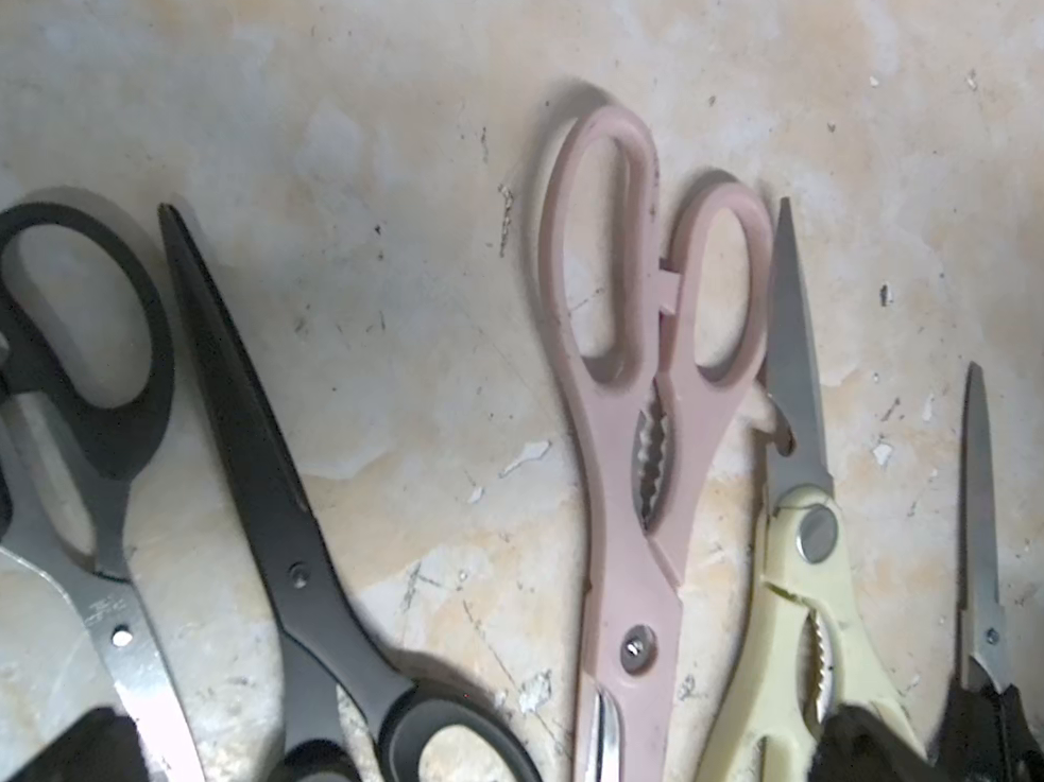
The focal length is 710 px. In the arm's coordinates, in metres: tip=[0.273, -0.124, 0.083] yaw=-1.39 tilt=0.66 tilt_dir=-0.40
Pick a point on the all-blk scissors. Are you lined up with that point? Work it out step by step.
All-blk scissors: pixel (298, 578)
Where the gripper would land if lowered straight down: (373, 596)
Gap right in the image ≈ -0.017 m
Gap up in the image ≈ 0.007 m
Image right, in the arm's axes = (cos(yaw), sin(yaw)) = (cos(-1.39), sin(-1.39)) = (0.180, -0.984)
Image up, in the arm's axes = (-sin(yaw), cos(yaw)) = (0.984, 0.180)
Move = gap right × image right + gap up × image up = -0.017 × (0.180, -0.984) + 0.007 × (0.984, 0.180) = (0.004, 0.018) m
New position = tip + move = (0.273, -0.124) + (0.004, 0.018) = (0.277, -0.106) m
Length of the move = √(0.004² + 0.018²) = 0.018 m
Lined up (within 0.02 m)? 0.018 < 0.02, so yes
